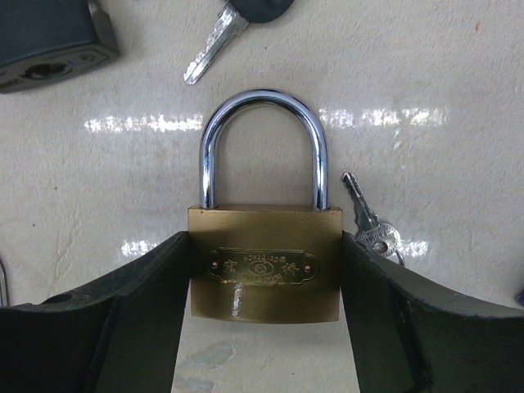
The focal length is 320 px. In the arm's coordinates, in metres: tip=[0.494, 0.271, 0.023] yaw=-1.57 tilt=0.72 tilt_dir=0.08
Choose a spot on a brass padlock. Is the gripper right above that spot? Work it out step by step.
Brass padlock: pixel (266, 262)
Where the gripper would land: (265, 240)
Gap right in the image ≈ 0.002 m
Gap up in the image ≈ -0.005 m
Image right, in the arm's axes = (cos(yaw), sin(yaw)) = (cos(-1.57), sin(-1.57)) = (0.001, -1.000)
Image up, in the arm's axes = (-sin(yaw), cos(yaw)) = (1.000, 0.001)
Move = gap right * image right + gap up * image up = 0.002 * (0.001, -1.000) + (-0.005) * (1.000, 0.001) = (-0.005, -0.002) m
Goal = tip + move = (0.494, 0.271) + (-0.005, -0.002) = (0.489, 0.269) m
Distance to move = sqrt((-0.005)^2 + (-0.002)^2) = 0.005 m
Lined up (within 0.02 m)? 0.005 < 0.02, so yes
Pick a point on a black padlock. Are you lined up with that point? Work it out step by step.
Black padlock: pixel (53, 40)
Where the gripper would land: (265, 240)
Gap right in the image ≈ -0.072 m
Gap up in the image ≈ 0.079 m
Image right, in the arm's axes = (cos(yaw), sin(yaw)) = (cos(-1.57), sin(-1.57)) = (0.001, -1.000)
Image up, in the arm's axes = (-sin(yaw), cos(yaw)) = (1.000, 0.001)
Move = gap right * image right + gap up * image up = -0.072 * (0.001, -1.000) + 0.079 * (1.000, 0.001) = (0.079, 0.072) m
Goal = tip + move = (0.494, 0.271) + (0.079, 0.072) = (0.573, 0.343) m
Distance to move = sqrt(0.079^2 + 0.072^2) = 0.107 m
Lined up (within 0.02 m)? 0.107 >= 0.02, so no
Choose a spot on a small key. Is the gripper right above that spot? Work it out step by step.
Small key: pixel (239, 12)
Where the gripper would land: (265, 240)
Gap right in the image ≈ -0.009 m
Gap up in the image ≈ 0.094 m
Image right, in the arm's axes = (cos(yaw), sin(yaw)) = (cos(-1.57), sin(-1.57)) = (0.001, -1.000)
Image up, in the arm's axes = (-sin(yaw), cos(yaw)) = (1.000, 0.001)
Move = gap right * image right + gap up * image up = -0.009 * (0.001, -1.000) + 0.094 * (1.000, 0.001) = (0.094, 0.009) m
Goal = tip + move = (0.494, 0.271) + (0.094, 0.009) = (0.588, 0.280) m
Distance to move = sqrt(0.094^2 + 0.009^2) = 0.094 m
Lined up (within 0.02 m)? 0.094 >= 0.02, so no
